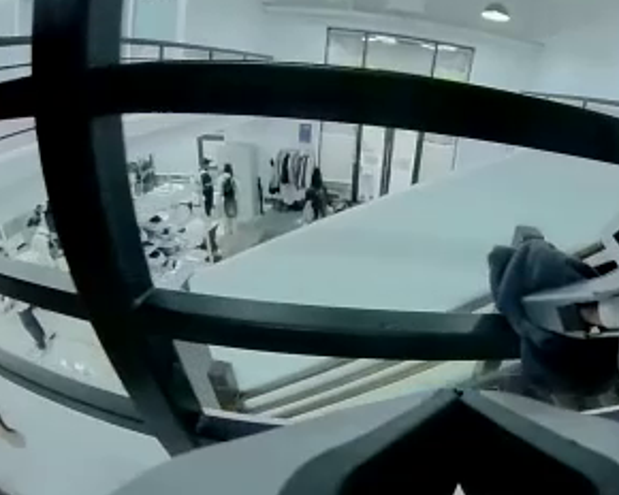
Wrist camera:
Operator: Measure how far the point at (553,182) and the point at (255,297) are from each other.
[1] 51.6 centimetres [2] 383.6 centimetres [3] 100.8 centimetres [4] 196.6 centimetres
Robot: [4]
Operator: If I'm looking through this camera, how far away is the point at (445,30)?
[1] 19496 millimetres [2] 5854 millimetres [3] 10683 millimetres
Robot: [2]
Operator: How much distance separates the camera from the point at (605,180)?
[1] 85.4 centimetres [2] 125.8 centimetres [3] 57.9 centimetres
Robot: [2]
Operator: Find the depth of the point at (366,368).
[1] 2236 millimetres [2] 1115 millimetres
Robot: [1]
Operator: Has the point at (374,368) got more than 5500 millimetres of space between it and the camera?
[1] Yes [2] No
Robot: [2]
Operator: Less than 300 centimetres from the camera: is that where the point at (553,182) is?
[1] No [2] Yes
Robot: [2]
